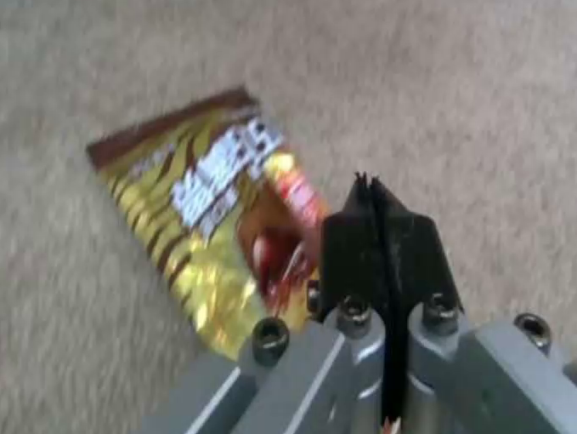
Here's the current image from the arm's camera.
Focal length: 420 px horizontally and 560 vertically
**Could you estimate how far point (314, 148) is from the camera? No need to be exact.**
20 centimeters.

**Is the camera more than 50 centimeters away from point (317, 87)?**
No.

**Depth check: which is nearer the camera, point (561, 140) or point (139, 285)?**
Point (139, 285).

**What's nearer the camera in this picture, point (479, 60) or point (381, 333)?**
Point (381, 333).

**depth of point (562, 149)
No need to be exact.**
24 centimeters.

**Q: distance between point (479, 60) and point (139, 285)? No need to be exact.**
22 centimeters.

